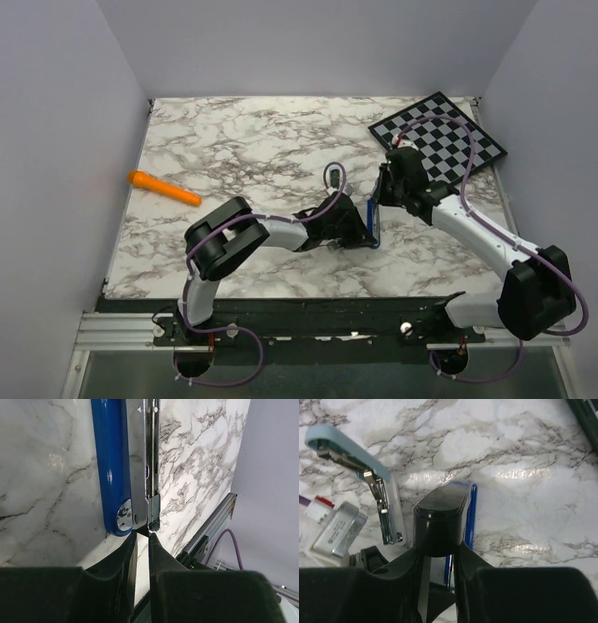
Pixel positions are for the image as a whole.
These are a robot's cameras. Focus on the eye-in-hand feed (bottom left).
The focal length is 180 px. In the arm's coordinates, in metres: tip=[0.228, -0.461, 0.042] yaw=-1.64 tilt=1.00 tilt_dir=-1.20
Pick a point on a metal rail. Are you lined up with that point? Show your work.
Metal rail: pixel (210, 525)
Going straight down, the gripper lands at: (129, 530)
Offset right in the image ≈ 0.297 m
Offset up in the image ≈ -0.157 m, after correcting for the viewing angle (in raw pixels, the point is above the landing spot)
Image right, in the arm's axes = (cos(yaw), sin(yaw)) = (cos(-1.64), sin(-1.64)) = (-0.069, -0.998)
Image up, in the arm's axes = (-sin(yaw), cos(yaw)) = (0.998, -0.069)
Move = offset right * image right + offset up * image up = 0.297 * (-0.069, -0.998) + (-0.157) * (0.998, -0.069) = (-0.177, -0.286) m
Goal = tip + move = (0.228, -0.461) + (-0.177, -0.286) = (0.051, -0.747) m
Length of the move = sqrt((-0.177)^2 + (-0.286)^2) = 0.336 m
Lined up (within 0.02 m)? 0.336 >= 0.02, so no
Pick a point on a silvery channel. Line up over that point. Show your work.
Silvery channel: pixel (148, 455)
Going straight down, the gripper lands at: (129, 530)
Offset right in the image ≈ 0.003 m
Offset up in the image ≈ 0.064 m
Image right, in the arm's axes = (cos(yaw), sin(yaw)) = (cos(-1.64), sin(-1.64)) = (-0.069, -0.998)
Image up, in the arm's axes = (-sin(yaw), cos(yaw)) = (0.998, -0.069)
Move = offset right * image right + offset up * image up = 0.003 * (-0.069, -0.998) + 0.064 * (0.998, -0.069) = (0.064, -0.007) m
Goal = tip + move = (0.228, -0.461) + (0.064, -0.007) = (0.292, -0.468) m
Length of the move = sqrt(0.064^2 + (-0.007)^2) = 0.064 m
Lined up already (within 0.02 m)? 0.064 >= 0.02, so no
